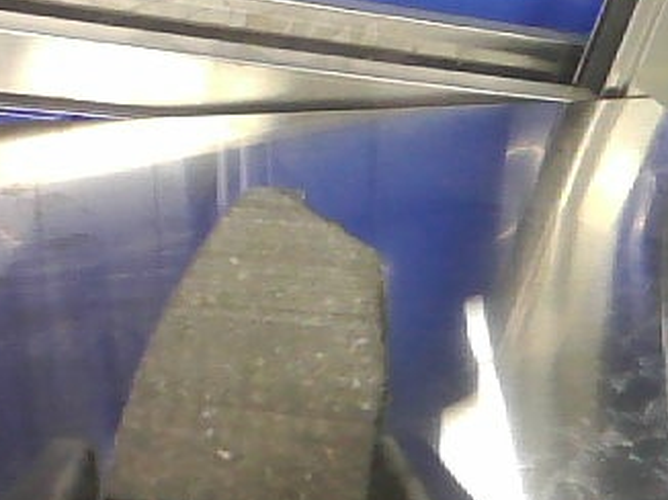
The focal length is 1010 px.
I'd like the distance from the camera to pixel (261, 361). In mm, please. The depth is 122 mm.
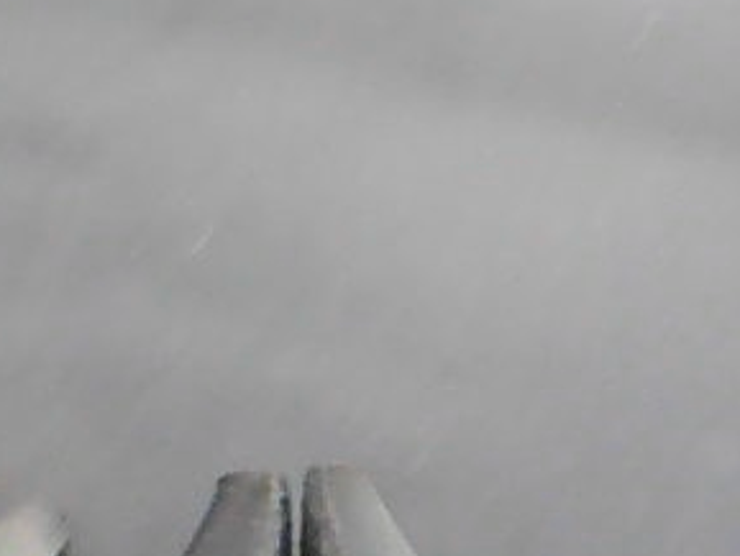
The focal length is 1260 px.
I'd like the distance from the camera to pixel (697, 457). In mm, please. The depth is 527 mm.
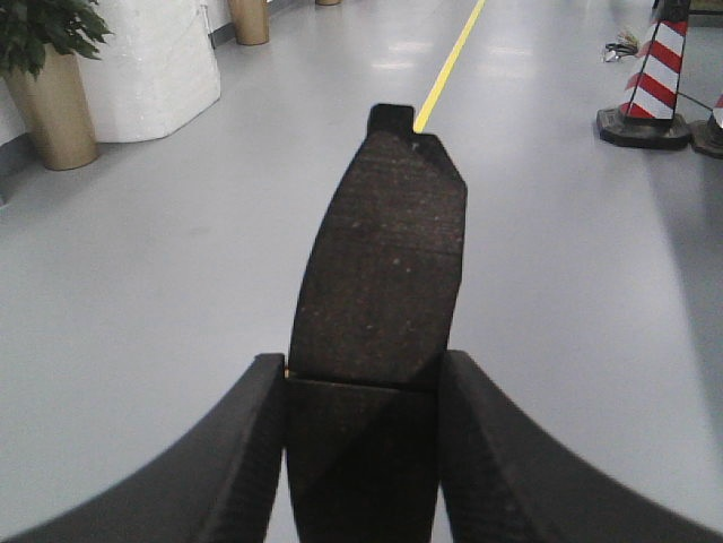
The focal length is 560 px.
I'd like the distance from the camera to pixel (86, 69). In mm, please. The depth is 2520 mm.
